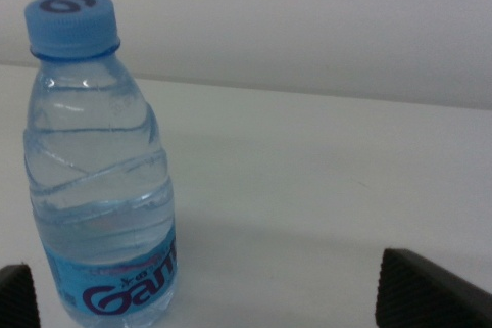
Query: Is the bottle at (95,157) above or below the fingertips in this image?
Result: The bottle at (95,157) appears above the fingertips in the image.
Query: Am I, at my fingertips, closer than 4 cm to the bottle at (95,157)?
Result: No
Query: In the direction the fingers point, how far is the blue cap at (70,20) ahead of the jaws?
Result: 6.2 cm more.
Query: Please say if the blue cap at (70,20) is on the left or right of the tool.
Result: Easy: left.
